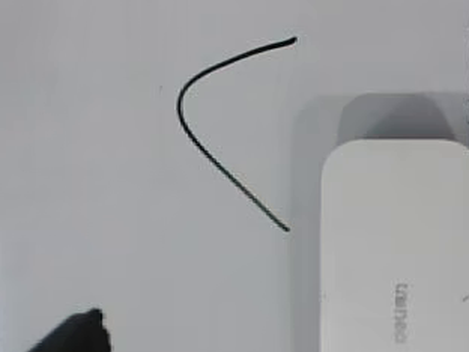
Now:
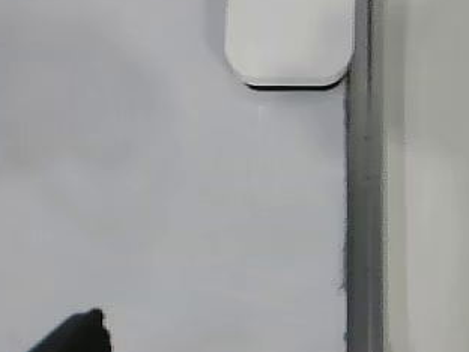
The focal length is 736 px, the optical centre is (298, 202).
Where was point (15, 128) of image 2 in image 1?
out of view
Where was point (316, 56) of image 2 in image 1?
out of view
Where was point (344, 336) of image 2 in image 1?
out of view
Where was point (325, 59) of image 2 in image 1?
out of view
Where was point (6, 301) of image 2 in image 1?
out of view
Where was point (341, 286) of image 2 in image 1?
out of view
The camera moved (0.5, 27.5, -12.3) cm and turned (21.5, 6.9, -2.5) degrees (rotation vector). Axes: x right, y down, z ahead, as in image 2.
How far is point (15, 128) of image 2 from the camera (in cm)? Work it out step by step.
In image 1: out of view, so can't triangulate
Estimated depth ≈ 37.7 cm
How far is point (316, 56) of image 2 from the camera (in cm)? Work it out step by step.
In image 1: out of view, so can't triangulate
Estimated depth ≈ 35.8 cm
